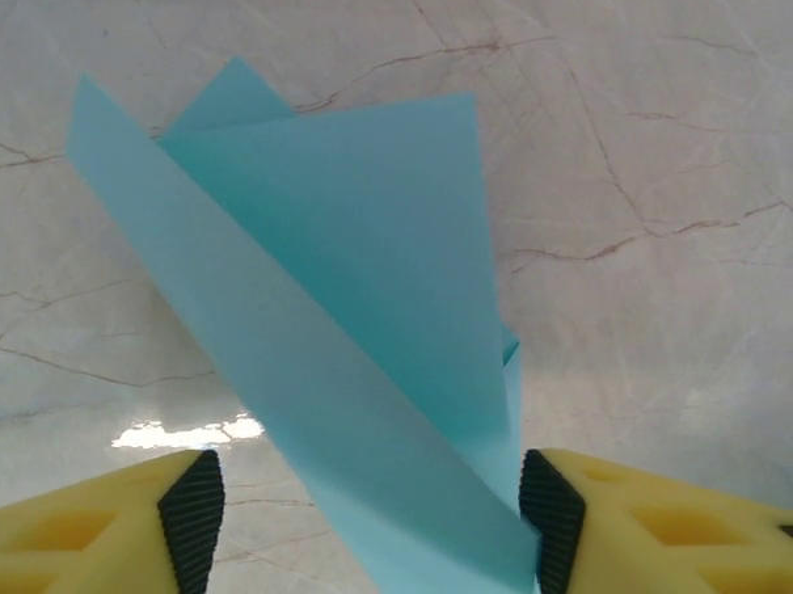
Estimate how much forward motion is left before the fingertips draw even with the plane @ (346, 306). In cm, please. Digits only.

2.9

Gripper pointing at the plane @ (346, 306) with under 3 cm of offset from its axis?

Yep.

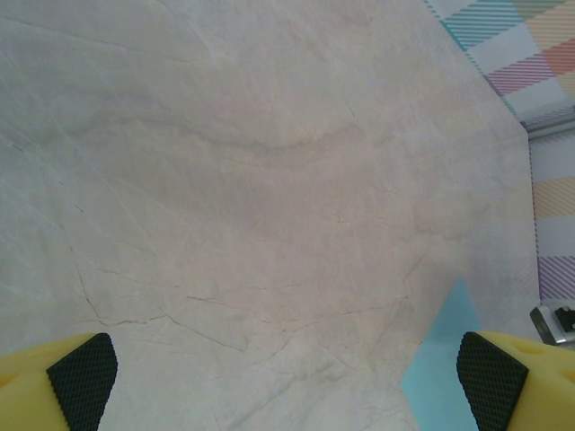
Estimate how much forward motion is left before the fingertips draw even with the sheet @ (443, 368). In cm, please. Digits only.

21.8

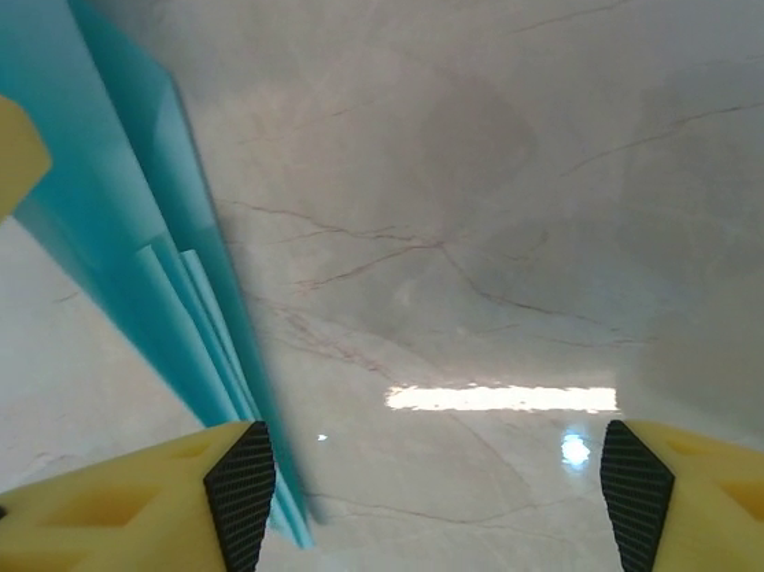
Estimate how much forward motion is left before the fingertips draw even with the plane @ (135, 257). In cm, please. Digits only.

6.0

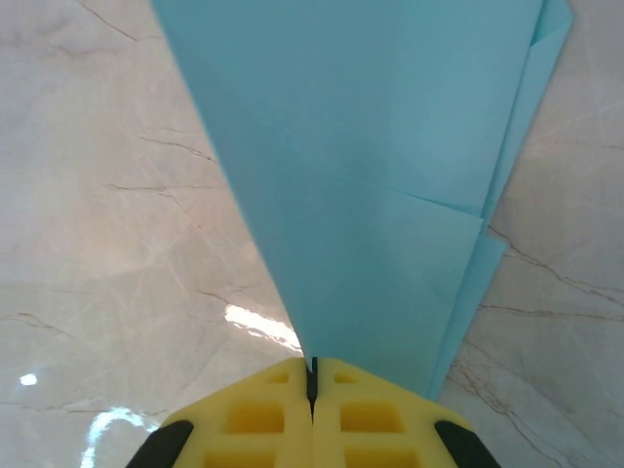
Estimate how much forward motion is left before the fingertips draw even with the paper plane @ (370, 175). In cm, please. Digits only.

2.5

